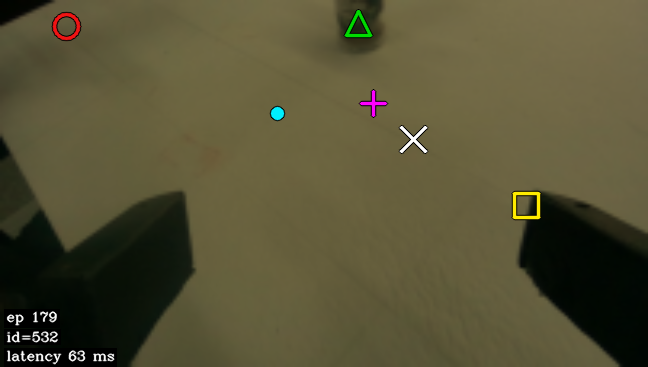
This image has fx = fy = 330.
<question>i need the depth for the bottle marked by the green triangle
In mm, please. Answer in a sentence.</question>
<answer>It's 255 mm away.</answer>
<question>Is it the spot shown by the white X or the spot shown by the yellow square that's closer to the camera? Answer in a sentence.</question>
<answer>The spot shown by the yellow square is closer.</answer>
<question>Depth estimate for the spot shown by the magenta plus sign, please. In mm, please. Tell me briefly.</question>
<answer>Estimated at 242 mm.</answer>
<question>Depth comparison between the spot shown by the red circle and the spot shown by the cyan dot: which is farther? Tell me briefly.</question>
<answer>Farther: the spot shown by the red circle</answer>
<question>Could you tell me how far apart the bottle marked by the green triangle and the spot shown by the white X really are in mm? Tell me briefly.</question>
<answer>About 106 mm, straight-line.</answer>
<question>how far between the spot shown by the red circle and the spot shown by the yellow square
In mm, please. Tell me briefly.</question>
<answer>495 mm</answer>
